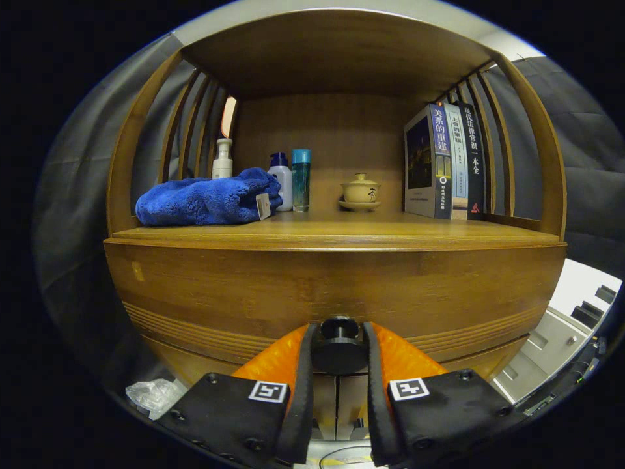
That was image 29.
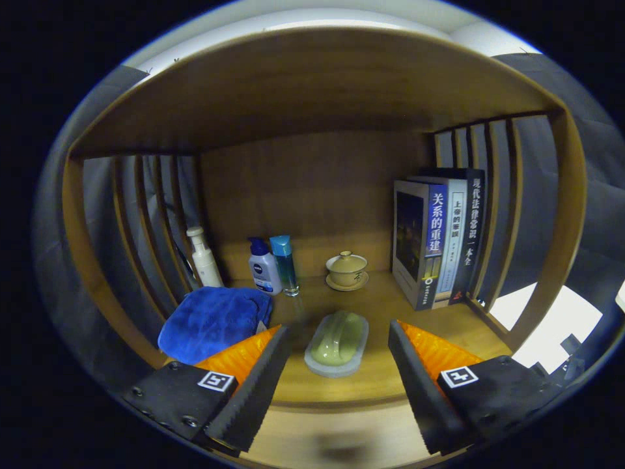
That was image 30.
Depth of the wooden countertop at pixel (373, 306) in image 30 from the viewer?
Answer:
Approximately 37.0 cm
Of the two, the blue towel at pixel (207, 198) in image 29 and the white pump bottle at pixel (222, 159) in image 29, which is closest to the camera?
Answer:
The blue towel
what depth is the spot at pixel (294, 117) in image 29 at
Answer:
Approximately 48.1 cm
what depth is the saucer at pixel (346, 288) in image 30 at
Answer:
Approximately 42.4 cm
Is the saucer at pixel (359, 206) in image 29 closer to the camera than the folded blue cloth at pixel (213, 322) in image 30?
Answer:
No
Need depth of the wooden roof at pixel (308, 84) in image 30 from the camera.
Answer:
Approximately 16.7 cm
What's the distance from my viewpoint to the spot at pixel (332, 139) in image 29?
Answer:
Approximately 48.4 cm
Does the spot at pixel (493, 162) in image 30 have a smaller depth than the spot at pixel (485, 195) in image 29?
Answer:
Yes
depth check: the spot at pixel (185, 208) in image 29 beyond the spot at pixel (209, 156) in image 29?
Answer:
No
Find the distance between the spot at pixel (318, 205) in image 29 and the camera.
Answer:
Approximately 52.1 cm
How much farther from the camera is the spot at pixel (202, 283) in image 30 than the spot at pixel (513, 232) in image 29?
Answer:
24.7 cm
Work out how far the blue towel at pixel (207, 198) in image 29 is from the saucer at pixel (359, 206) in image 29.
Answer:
Approximately 30.0 cm
